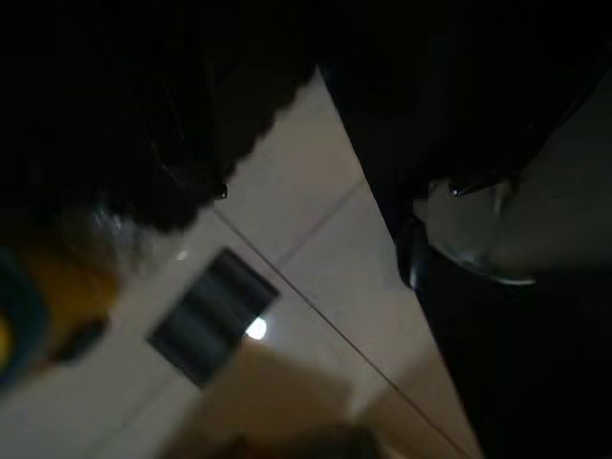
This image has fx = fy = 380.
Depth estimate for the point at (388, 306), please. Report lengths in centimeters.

66 cm

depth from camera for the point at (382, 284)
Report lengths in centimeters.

66 cm

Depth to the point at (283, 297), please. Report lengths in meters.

0.66 m

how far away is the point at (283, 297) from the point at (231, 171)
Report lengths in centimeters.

24 cm

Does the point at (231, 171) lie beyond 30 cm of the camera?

yes

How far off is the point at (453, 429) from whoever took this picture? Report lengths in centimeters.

65 cm

